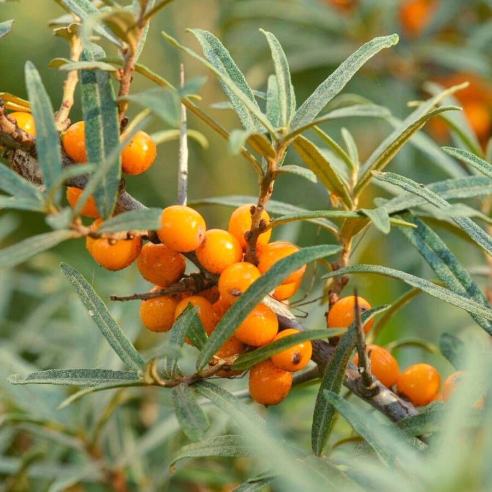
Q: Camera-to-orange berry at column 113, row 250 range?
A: 15.8 cm
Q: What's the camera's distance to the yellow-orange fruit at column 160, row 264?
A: 16.3 cm
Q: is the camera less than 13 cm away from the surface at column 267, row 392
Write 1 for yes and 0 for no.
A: 0
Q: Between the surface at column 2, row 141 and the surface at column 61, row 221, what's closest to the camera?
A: the surface at column 61, row 221
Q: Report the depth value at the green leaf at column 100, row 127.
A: 14.8 cm
